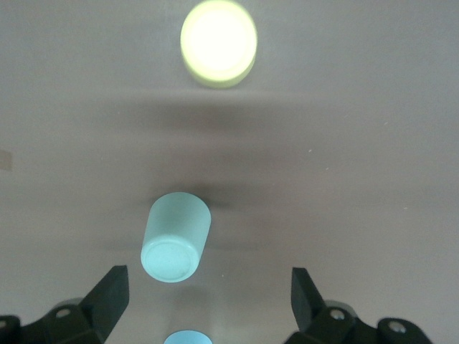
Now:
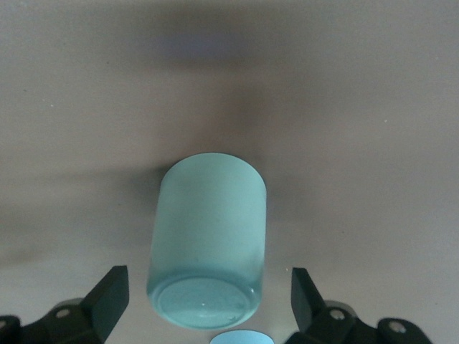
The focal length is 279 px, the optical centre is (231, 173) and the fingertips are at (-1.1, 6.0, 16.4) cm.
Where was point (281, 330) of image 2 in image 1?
[218, 333]
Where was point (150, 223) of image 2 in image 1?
[141, 231]
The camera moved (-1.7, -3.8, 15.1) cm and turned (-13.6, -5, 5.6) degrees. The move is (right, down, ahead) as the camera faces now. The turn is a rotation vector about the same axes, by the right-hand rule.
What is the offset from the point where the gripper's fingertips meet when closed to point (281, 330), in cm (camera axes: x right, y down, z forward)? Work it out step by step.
In image 1: (218, 333)
Lens distortion: small
Corrected for the turn = (218, 333) rotated by (13.6, 5, -5.6) degrees = (254, 254)
Parallax in y = 254 − 330 = -76 px
Pixels from centre = 254 − 173 = 81 px
Depth = (focal length × move down − pixels from centre × move ahead) / parallax = (279 × (-3.8) − 81 × 15.1) / (-76) = (-1060.2 − 1223.1) / (-76) = -2283.3 / (-76) = 30.0 cm
Right of the camera ≈ 5.5 cm
Down from the camera ≈ 17.1 cm
From the fingertips = (right, down, depth) − fingertips = (5.5, 17.1, 30.0) − (-1.1, 6.0, 16.4) = (6.6, 11.1, 13.6) cm
If I closed now, would that point be between the fingertips? no
